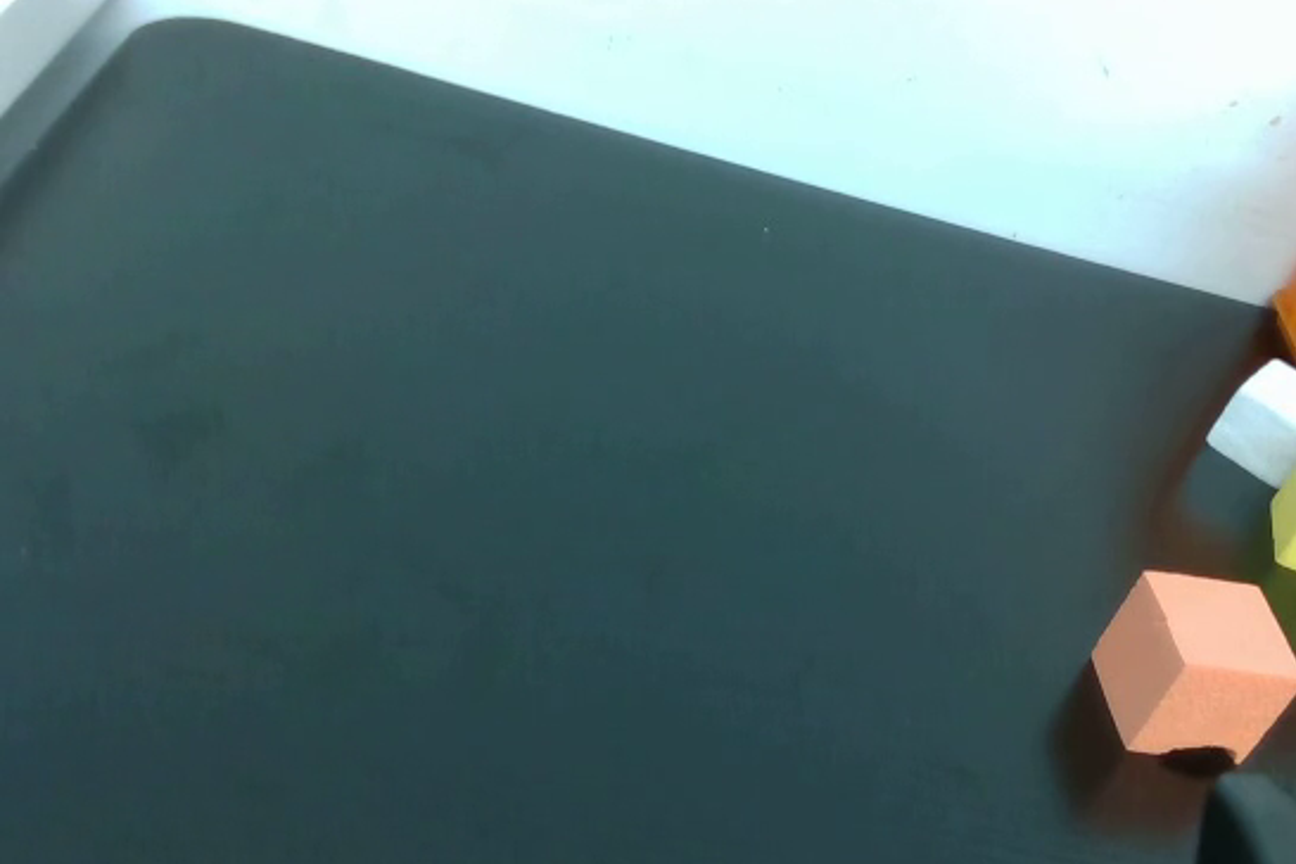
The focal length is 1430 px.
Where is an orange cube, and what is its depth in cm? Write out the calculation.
Pixel: (1192, 665)
Edges: (1185, 749), (1211, 580)
Span in pixels = √((1211 − 1185)² + (749 − 580)²) = 171 px
Actual span ≈ 4.9 cm
Depth = focal length × actual span ÷ span in pixels = 1430 × 4.9 ÷ 171 = 41.0 cm
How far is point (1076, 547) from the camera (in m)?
0.475
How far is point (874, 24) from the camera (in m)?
0.576
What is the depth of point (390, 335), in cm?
45.5
